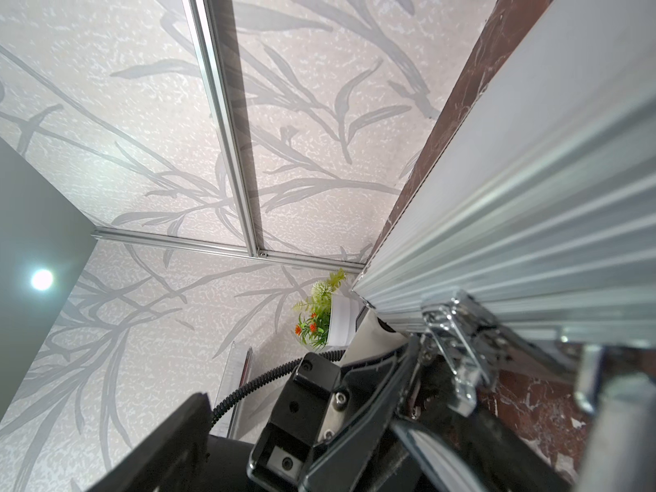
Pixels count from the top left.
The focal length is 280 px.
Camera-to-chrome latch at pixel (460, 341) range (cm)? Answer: 9.2
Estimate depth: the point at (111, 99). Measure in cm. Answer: 55.0
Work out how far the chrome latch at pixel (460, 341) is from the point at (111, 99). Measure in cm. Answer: 72.4
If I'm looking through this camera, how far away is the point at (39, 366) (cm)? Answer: 78.6
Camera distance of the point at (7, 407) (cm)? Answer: 73.7
